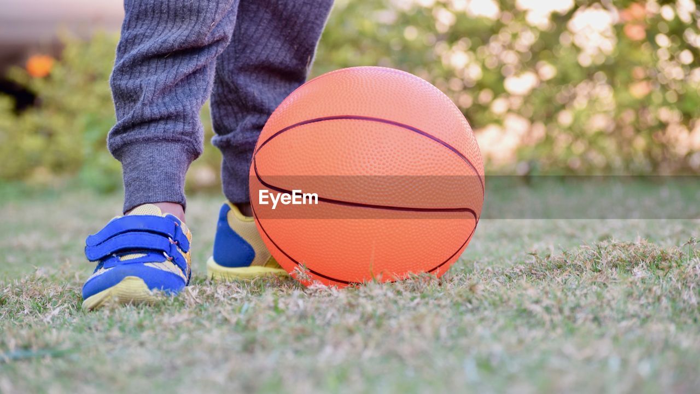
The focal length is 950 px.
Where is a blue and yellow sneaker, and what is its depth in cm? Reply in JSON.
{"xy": [137, 259], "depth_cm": 78.6}
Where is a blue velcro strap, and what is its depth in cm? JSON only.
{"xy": [144, 226], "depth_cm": 79.5}
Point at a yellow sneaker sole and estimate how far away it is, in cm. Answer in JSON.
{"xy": [240, 272], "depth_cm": 90.7}
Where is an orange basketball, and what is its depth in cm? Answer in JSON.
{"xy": [367, 178], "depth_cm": 77.8}
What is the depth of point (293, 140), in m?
0.806
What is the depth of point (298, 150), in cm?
80.0
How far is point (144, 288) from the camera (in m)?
0.770
